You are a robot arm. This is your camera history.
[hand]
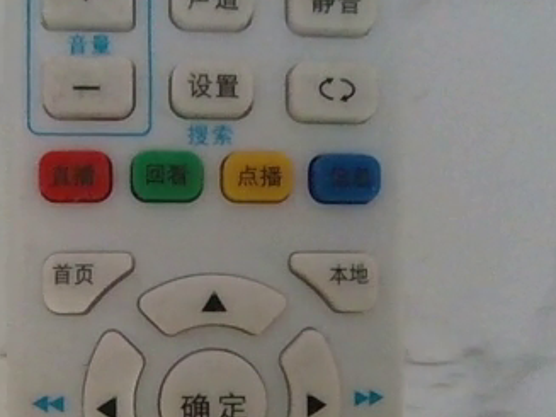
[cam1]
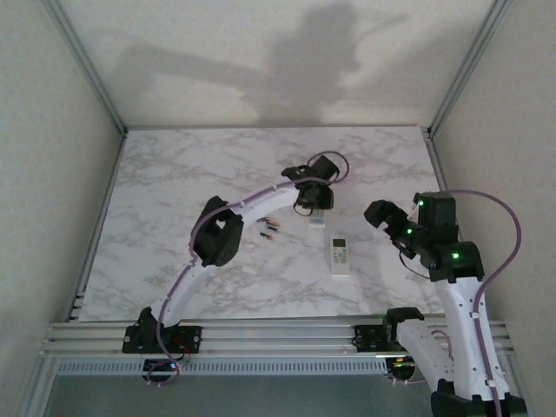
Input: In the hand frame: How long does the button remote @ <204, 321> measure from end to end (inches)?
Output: It's 0.7 inches long.
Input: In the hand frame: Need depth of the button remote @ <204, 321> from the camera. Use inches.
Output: I'd estimate 3.0 inches.
